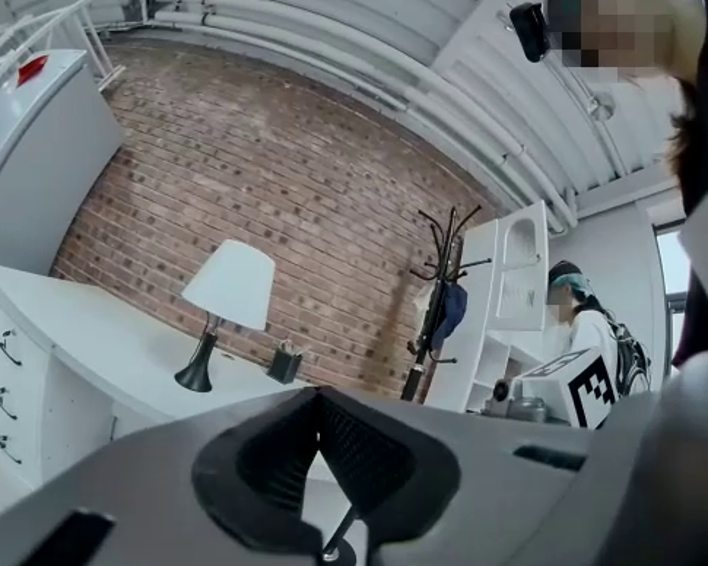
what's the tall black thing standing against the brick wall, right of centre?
It's a coat rack with several hooked arms.
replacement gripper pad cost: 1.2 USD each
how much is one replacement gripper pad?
1.2 USD
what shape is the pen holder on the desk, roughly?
It's roughly a box shape, open at the top.
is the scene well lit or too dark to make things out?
well lit
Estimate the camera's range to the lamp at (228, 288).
40.8 centimetres
